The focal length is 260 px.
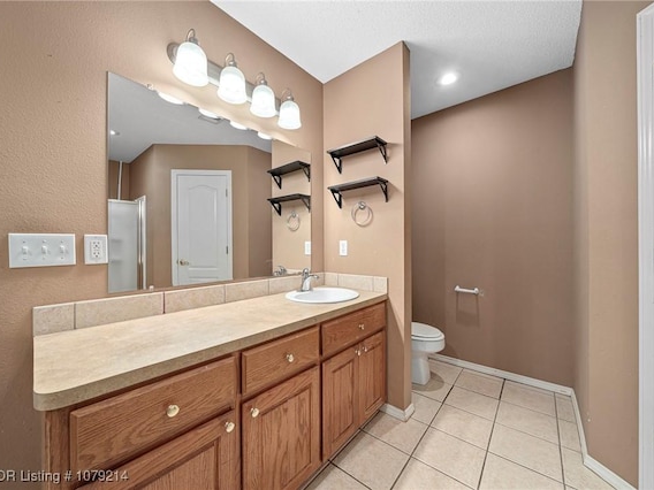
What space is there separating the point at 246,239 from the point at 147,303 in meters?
0.63

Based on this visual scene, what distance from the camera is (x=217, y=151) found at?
150 centimetres

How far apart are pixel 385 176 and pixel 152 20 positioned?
150cm

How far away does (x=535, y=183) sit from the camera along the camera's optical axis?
85.6 inches

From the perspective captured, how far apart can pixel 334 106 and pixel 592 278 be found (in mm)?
1960

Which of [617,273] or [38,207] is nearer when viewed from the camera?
[38,207]

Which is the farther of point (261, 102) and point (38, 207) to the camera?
point (261, 102)

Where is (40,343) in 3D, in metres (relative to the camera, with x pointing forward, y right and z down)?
(0.83, -0.95, 0.33)

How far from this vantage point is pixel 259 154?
5.53 ft

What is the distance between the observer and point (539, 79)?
216 centimetres

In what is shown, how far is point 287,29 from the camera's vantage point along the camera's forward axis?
1.63 metres

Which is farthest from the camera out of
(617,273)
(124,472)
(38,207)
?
(617,273)

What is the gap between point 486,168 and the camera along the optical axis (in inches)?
93.5

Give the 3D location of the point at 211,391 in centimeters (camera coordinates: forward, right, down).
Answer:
(82, -37, 47)

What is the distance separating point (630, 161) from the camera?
1260mm

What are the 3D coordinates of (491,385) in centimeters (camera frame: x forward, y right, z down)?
(220, 134, 116)

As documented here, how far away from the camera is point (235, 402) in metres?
0.89

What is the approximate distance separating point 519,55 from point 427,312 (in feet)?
7.22

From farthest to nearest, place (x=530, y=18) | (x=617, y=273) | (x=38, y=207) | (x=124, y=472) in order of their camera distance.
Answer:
(x=530, y=18), (x=617, y=273), (x=38, y=207), (x=124, y=472)

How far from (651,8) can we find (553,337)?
2011mm

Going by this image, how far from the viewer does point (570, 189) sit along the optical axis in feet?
6.66

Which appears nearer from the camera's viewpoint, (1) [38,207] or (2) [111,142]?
(1) [38,207]

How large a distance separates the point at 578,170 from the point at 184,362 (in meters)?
2.37
